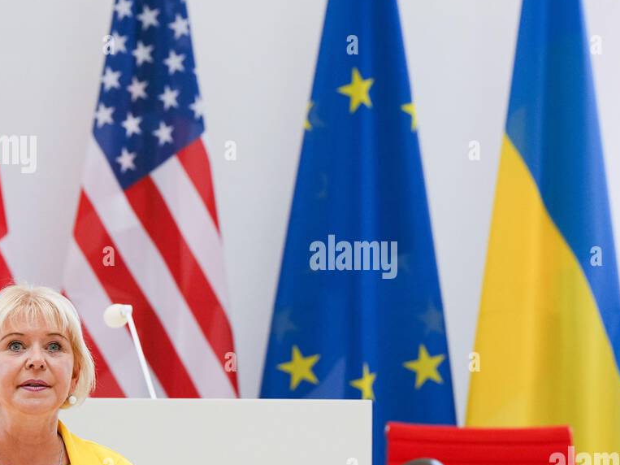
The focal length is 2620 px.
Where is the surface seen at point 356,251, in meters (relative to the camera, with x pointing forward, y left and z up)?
(12.25, -0.22, -0.09)

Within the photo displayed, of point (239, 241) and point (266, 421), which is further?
point (239, 241)

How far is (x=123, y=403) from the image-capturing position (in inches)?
261

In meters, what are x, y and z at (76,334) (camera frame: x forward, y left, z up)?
(4.93, 0.44, -0.19)

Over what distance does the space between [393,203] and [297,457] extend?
5665mm

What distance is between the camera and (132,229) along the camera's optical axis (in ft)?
39.4

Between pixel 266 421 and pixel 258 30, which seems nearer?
pixel 266 421

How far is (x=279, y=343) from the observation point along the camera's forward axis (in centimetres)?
1232

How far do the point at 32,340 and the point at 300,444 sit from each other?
6.82 ft

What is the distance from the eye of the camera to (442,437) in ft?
31.1

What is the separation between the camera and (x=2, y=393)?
189 inches

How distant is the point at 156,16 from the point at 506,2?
92.3 inches

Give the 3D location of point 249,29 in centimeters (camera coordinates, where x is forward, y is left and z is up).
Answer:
(1354, 31, 104)

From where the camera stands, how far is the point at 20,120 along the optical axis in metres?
13.1

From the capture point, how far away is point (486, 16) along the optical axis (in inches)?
547

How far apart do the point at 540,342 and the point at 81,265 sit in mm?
2204

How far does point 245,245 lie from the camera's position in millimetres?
13431

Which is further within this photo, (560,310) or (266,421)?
(560,310)

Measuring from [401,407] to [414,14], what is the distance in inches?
95.8

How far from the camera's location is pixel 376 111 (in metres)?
12.5

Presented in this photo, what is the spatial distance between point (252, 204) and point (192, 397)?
1.40 meters
